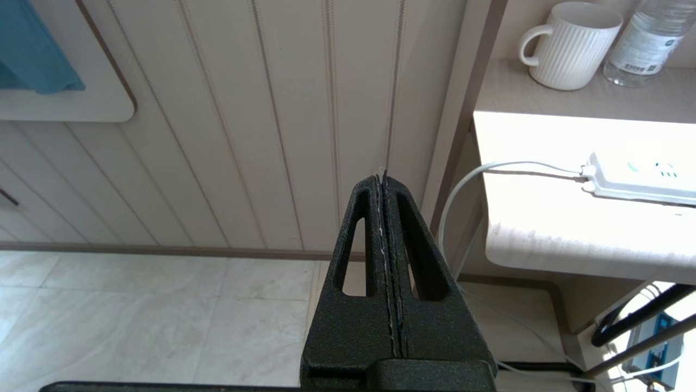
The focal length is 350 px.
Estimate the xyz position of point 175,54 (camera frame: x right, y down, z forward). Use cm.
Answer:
(-29.6, -25.0, 59.0)

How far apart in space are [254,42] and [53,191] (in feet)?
2.392

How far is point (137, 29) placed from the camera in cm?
55.9

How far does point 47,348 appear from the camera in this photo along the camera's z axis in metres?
0.939

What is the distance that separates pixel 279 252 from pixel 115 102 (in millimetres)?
574

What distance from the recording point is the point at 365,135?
0.709m

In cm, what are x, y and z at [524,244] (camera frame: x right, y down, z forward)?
(18.0, 4.4, 35.5)

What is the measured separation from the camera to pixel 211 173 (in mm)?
806

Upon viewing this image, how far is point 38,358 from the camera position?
3.028 feet

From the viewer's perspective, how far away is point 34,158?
2.618 feet

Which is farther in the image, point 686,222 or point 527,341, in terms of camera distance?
point 527,341

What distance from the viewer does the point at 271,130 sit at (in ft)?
2.319

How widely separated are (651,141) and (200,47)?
2.178ft

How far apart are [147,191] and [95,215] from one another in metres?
0.228

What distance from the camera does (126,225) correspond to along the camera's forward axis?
978 millimetres

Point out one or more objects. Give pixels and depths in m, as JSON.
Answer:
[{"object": "strip", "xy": [642, 177], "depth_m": 0.352}]

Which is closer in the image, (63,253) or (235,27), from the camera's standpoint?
(235,27)
